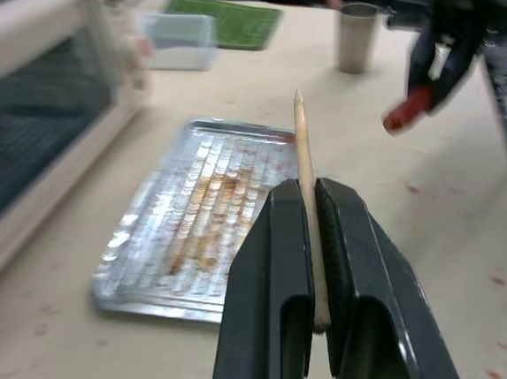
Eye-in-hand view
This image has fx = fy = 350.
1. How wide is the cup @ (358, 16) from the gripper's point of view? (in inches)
Roughly 2.0 in.
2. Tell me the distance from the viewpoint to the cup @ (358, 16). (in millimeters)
Depth: 468 mm.
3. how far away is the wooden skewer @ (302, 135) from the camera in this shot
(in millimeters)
Approximately 130 mm.
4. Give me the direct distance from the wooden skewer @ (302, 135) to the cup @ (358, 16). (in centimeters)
Around 40.3 cm, point to point.
